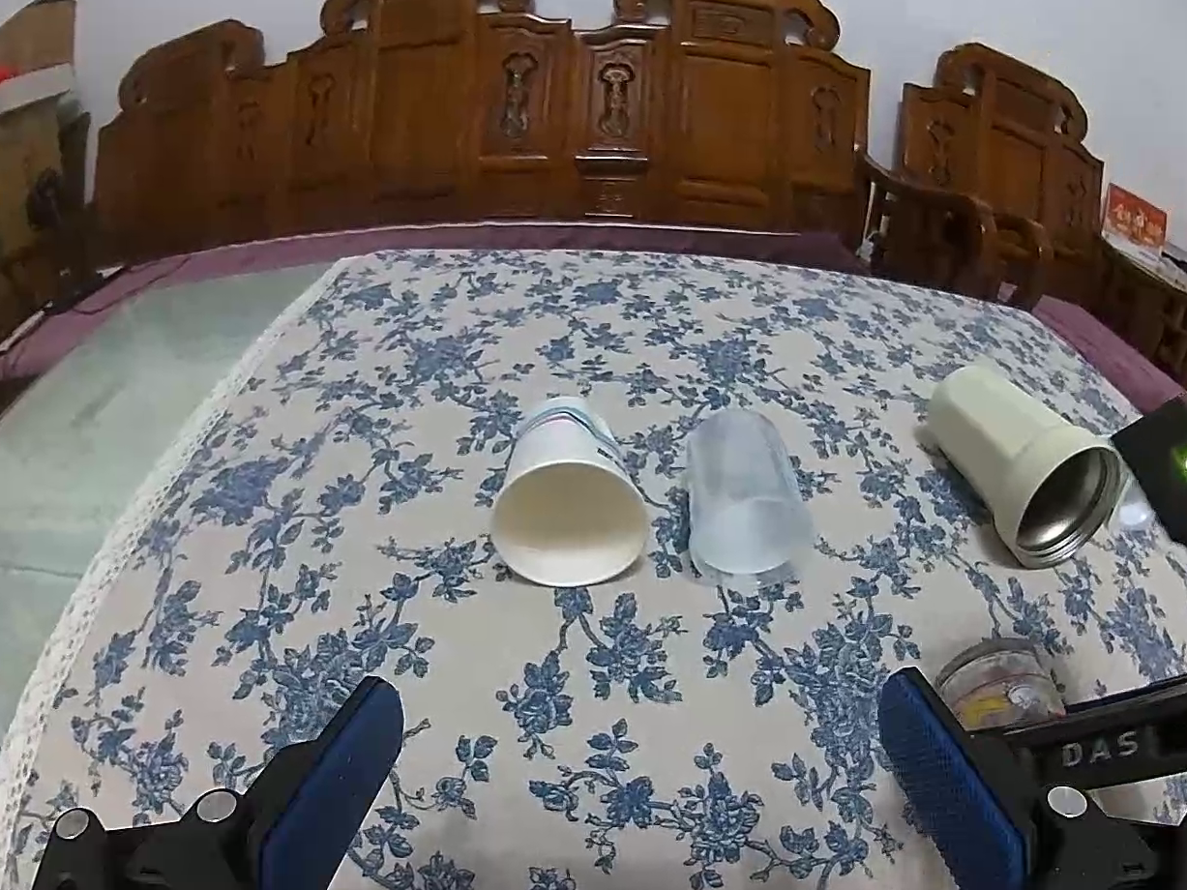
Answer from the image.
**Suppose a hand passes sideways just in front of the lens, blocking the cream steel-lined mug later than the white paper cup @ (572, 508). From which side, left or right, did it enter?**
left

**Sweeping your eyes across this photo in one direction, from which side, left or right, should you start so that the frosted plastic cup @ (743, 495) is seen before the cream steel-lined mug?**
left

